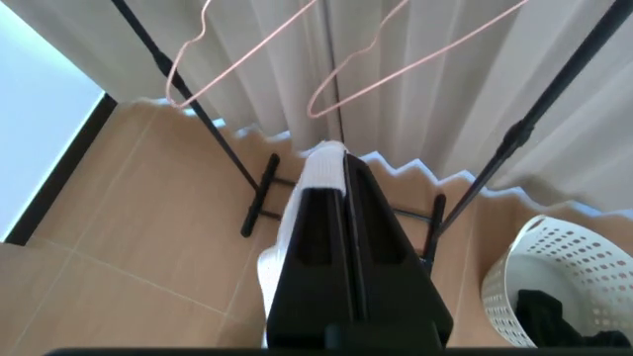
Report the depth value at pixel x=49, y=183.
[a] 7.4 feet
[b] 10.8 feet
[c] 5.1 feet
c
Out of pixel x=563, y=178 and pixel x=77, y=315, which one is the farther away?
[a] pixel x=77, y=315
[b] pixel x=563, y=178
a
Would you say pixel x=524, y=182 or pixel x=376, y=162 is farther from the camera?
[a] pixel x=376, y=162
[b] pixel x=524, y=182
a
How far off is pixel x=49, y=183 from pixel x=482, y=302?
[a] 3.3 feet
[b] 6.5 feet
b
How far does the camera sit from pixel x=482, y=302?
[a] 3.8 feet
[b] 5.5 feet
a
